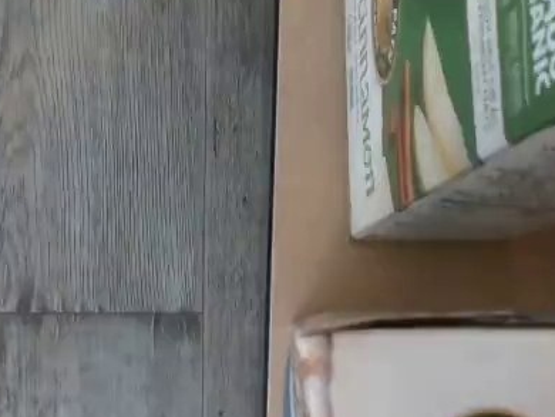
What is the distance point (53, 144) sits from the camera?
1.333ft

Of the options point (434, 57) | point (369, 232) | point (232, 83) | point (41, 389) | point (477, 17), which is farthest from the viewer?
point (232, 83)

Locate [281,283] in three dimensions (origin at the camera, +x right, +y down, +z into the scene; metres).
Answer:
(0.001, 0.029, 0.324)

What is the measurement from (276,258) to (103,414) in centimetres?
12.4

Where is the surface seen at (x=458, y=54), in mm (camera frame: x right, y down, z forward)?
(39, -33, 187)

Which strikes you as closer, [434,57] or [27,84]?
[434,57]

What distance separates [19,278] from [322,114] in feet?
0.534

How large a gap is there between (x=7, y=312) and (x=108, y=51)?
130 mm

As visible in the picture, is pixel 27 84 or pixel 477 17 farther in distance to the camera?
pixel 27 84

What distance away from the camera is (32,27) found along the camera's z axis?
415mm

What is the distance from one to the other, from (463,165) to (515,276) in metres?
0.151

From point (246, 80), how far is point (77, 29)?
8.2 cm

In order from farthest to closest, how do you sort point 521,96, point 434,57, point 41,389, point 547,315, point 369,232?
point 41,389
point 547,315
point 369,232
point 434,57
point 521,96

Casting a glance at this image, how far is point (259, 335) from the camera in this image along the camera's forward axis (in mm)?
398

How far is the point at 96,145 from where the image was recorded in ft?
1.337

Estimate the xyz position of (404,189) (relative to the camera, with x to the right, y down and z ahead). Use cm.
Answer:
(3.5, -0.5, 23.8)

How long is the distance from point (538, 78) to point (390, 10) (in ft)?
0.352

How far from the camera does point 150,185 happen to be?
0.406m

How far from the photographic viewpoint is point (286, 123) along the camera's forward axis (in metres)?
0.334

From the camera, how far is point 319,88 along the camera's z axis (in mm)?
335

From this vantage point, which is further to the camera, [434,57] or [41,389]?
[41,389]

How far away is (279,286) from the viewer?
12.76 inches

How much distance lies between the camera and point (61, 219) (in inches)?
15.78
